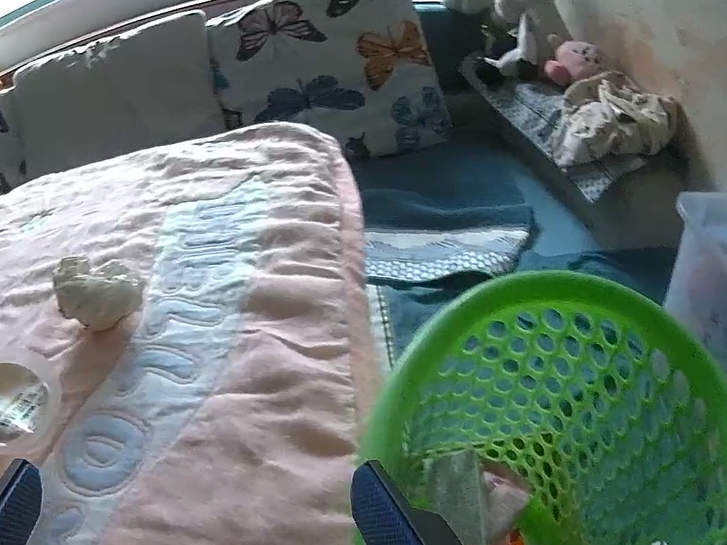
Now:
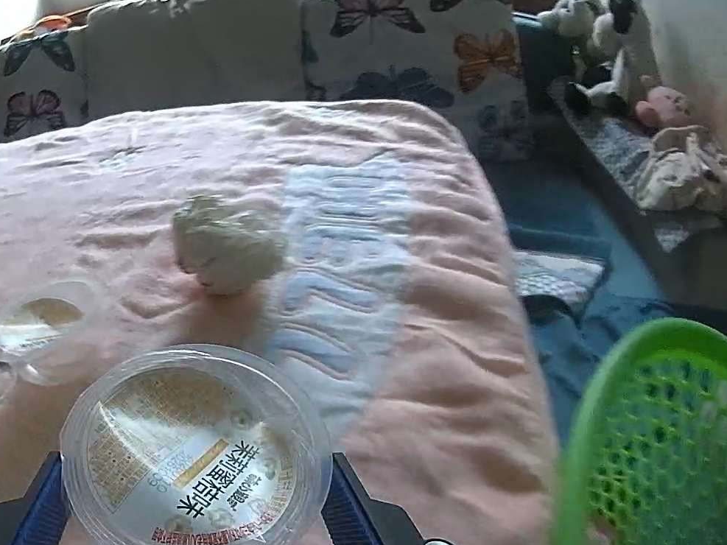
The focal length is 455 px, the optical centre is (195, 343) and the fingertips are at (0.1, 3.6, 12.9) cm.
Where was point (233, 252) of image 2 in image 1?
[92, 297]
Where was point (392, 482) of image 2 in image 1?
[216, 458]
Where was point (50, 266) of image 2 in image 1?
out of view
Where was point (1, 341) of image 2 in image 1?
out of view
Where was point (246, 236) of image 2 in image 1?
[102, 282]
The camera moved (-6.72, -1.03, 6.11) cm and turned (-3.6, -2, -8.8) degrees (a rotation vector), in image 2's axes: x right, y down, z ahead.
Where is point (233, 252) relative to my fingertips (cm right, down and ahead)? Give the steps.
In image 1: (92, 297)
Lens distortion: small
With the camera's turn undone = (92, 297) rotated by (3.6, 2, 8.8) degrees = (118, 254)
Parallax in x = 118 − 233 = -115 px
Pixels from centre = 118 − 195 = -77 px
Depth = (focal length × move right − pixels from centre × move ahead) / parallax = (455 × (-6.72) − (-77) × 6.11) / (-115) = (-3057.6 − (-470.47)) / (-115) = -2587.13 / (-115) = 22.5 cm
Right of the camera = (x − centre x) × depth / focal length = (233 − 195) × 22.5 / 455 = 1.9 cm
Down from the camera = (y − centre y) × depth / focal length = (252 − 343) × 22.5 / 455 = -4.5 cm
Offset = (right, down, depth) − fingertips = (1.9, -4.5, 22.5) − (0.1, 3.6, 12.9) = (1.8, -8.1, 9.6) cm
Between the fingers? no
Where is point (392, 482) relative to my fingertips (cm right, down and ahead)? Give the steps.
In image 1: (216, 458)
Lens distortion: too large to triangulate
Depth ≈ 16.2 cm
Right of the camera ≈ 7.8 cm
Down from the camera ≈ 5.5 cm
Offset = (right, down, depth) − fingertips = (7.8, 5.5, 16.2) − (0.1, 3.6, 12.9) = (7.7, 1.9, 3.3) cm
Between the fingers? no
